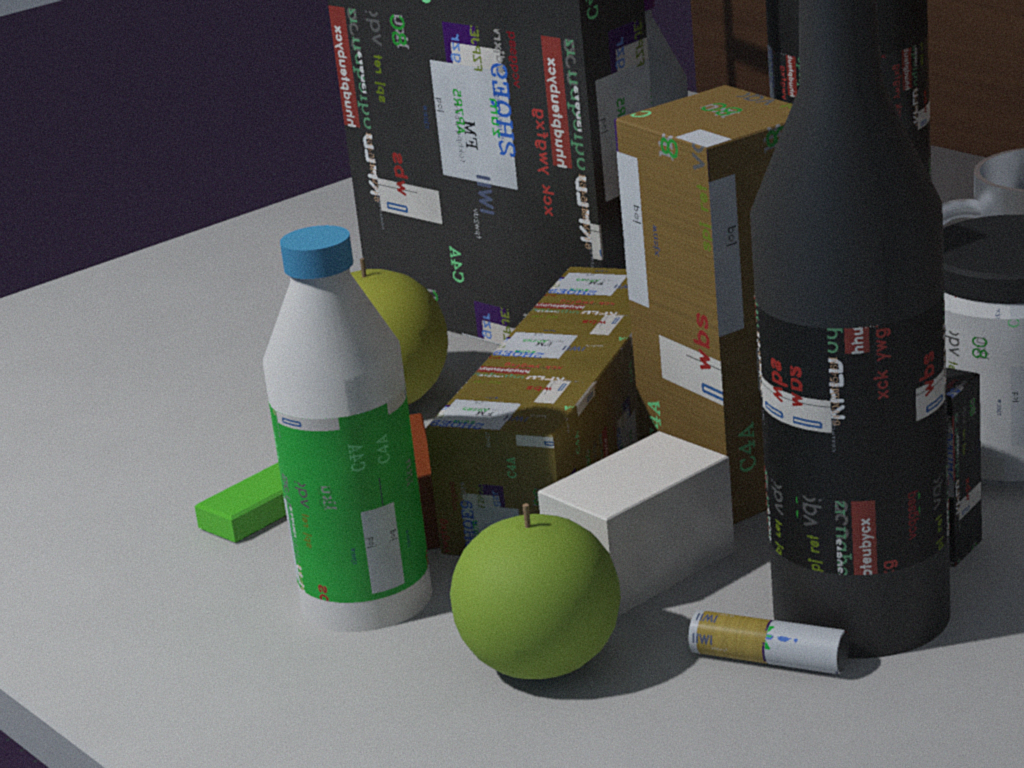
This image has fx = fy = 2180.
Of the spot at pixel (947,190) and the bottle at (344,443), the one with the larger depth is the spot at pixel (947,190).
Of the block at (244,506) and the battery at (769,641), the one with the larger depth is the block.
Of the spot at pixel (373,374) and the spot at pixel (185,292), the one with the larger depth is the spot at pixel (185,292).
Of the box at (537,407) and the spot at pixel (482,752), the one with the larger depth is the box at (537,407).
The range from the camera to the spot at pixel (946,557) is 36.1 in.
